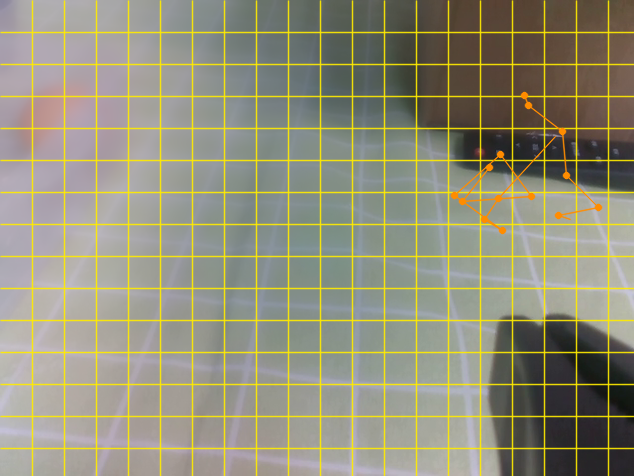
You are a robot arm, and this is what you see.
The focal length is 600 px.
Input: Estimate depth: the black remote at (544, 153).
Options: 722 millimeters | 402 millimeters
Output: 402 millimeters
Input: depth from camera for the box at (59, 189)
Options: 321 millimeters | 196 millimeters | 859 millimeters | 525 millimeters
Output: 321 millimeters
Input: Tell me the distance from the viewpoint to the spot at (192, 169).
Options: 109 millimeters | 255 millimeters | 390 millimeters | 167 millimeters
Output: 390 millimeters
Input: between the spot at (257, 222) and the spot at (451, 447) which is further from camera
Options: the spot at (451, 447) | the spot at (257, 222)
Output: the spot at (257, 222)
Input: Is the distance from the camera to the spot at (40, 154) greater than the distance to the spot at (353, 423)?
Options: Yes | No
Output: Yes
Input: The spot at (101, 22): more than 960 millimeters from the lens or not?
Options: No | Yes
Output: No
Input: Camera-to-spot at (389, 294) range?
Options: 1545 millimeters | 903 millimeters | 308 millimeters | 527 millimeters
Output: 308 millimeters
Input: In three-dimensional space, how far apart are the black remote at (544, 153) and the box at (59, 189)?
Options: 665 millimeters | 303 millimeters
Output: 303 millimeters
